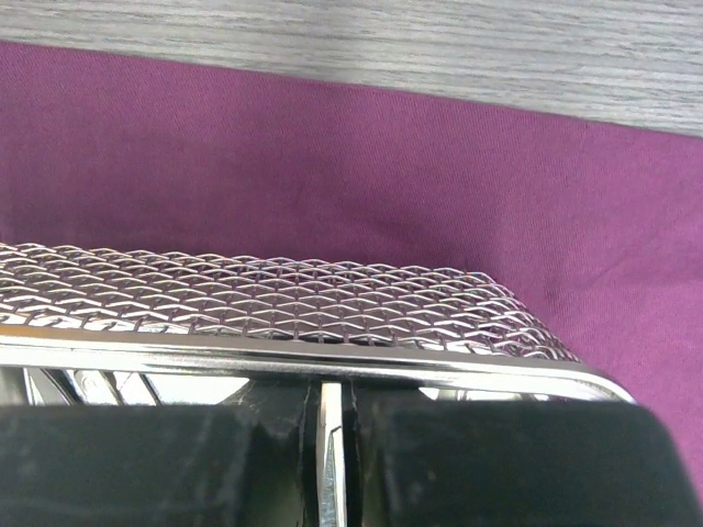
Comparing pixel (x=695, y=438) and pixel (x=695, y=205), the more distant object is pixel (x=695, y=438).
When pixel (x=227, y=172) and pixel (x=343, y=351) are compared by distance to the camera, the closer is pixel (x=343, y=351).
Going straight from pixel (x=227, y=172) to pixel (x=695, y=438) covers 20.6 cm.
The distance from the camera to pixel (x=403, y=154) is 14.1 cm.
